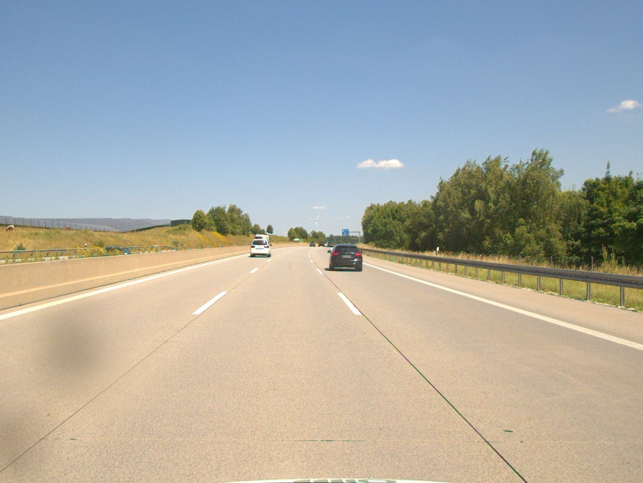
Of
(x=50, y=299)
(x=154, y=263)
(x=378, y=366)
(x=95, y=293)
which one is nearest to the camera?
(x=378, y=366)

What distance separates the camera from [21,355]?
850 cm

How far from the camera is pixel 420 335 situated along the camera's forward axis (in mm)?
10667

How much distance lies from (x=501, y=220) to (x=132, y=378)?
65316mm

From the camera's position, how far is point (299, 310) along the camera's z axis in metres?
14.5

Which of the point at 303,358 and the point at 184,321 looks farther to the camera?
the point at 184,321

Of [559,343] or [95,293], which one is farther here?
[95,293]

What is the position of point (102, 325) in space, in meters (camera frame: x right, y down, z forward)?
(-3.91, 1.42, 11.52)

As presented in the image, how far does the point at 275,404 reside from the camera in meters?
6.07

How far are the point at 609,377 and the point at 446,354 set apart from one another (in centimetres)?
214

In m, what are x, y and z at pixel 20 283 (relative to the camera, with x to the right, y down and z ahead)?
(-6.97, 0.94, 14.92)

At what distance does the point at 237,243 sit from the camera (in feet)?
252

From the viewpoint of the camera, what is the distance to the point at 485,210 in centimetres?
7705

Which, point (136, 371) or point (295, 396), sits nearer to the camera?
point (295, 396)

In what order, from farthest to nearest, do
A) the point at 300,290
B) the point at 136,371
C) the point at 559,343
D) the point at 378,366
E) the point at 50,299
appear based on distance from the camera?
the point at 300,290, the point at 50,299, the point at 559,343, the point at 378,366, the point at 136,371

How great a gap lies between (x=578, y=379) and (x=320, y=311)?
24.5 feet

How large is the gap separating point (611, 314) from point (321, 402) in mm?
10644

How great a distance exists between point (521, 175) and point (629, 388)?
204ft

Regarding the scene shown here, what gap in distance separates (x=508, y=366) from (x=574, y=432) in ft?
9.19

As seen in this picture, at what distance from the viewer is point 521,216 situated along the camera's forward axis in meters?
65.9

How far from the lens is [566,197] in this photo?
2610 inches

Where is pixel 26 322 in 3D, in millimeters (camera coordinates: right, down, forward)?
(-5370, 1404, 11724)

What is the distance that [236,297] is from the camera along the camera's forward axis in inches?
686
